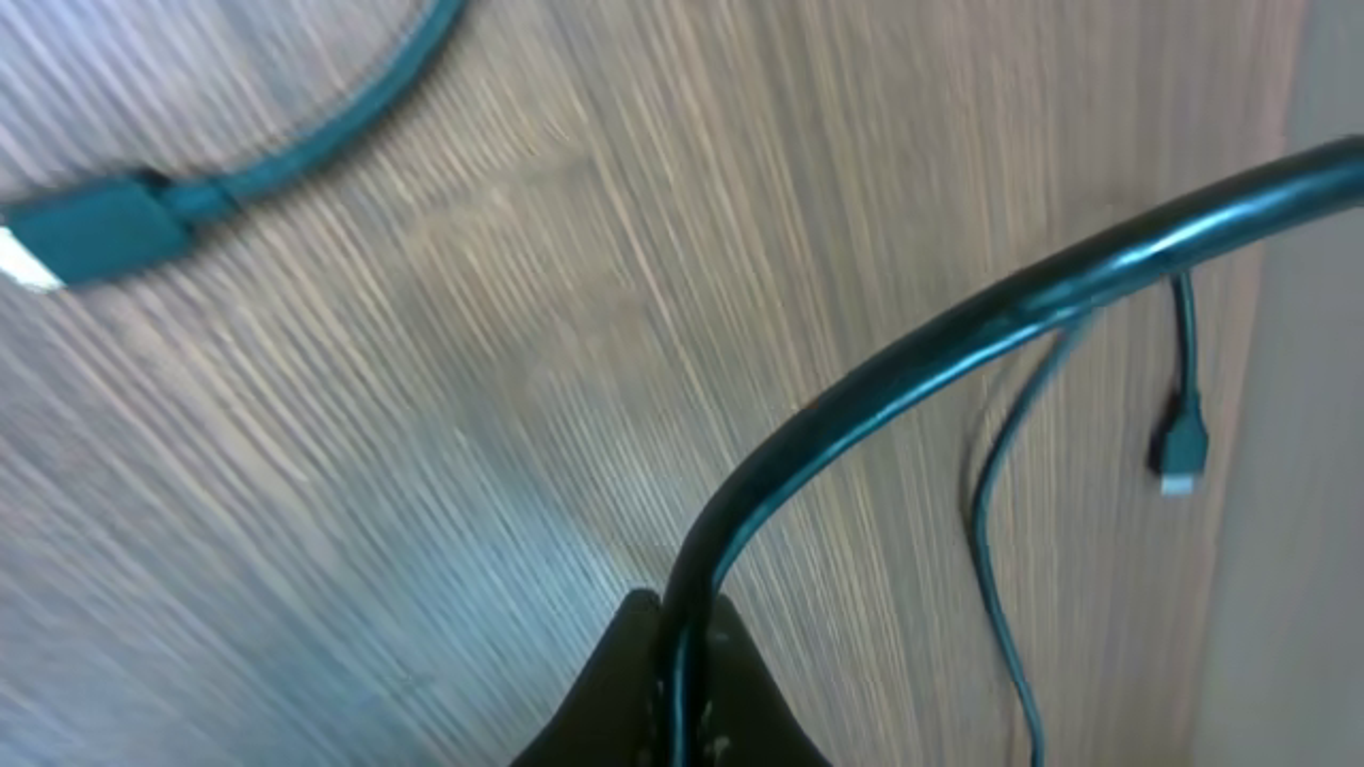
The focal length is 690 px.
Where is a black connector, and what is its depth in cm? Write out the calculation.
Pixel: (1177, 459)
Edge pixels: (1151, 445), (1207, 445)
Size in pixels = 1207 − 1151 = 56 px
Physical size ≈ 2.5 cm
Depth = focal length × physical size ÷ size in pixels = 690 × 2.5 ÷ 56 = 30.8 cm
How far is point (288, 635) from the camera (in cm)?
15.4
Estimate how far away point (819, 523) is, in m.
0.227
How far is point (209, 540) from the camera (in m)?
0.139
